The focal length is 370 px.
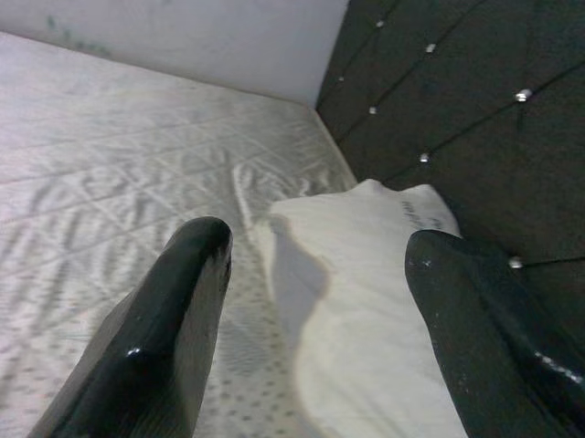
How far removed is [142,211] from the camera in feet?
2.105

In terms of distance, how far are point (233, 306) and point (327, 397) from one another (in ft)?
0.755

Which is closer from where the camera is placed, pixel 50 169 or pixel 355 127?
pixel 50 169

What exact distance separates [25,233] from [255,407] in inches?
15.98

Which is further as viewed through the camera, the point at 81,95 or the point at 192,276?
the point at 81,95

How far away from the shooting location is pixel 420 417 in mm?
316

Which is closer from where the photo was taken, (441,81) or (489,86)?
(489,86)

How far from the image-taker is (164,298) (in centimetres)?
6.5

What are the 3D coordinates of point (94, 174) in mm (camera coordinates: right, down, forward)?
(-374, -80, 681)

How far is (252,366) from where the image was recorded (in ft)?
1.576

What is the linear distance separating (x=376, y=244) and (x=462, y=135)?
0.305m

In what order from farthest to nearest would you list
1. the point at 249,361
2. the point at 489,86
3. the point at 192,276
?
the point at 489,86, the point at 249,361, the point at 192,276

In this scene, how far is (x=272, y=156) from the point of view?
3.121ft

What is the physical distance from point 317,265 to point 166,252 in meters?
0.395

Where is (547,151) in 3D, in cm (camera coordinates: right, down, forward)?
(33.3, -8.9, 49.7)

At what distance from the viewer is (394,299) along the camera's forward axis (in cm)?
40.3

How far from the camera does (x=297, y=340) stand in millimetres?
425

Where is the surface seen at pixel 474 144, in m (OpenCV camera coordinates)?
(0.293, -0.122, 0.616)

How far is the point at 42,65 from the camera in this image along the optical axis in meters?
0.969

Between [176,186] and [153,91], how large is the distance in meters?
0.468

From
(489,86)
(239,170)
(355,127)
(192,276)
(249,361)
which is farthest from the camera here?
(355,127)

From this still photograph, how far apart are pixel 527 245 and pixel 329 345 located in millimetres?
319

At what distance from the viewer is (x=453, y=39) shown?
69.3 centimetres
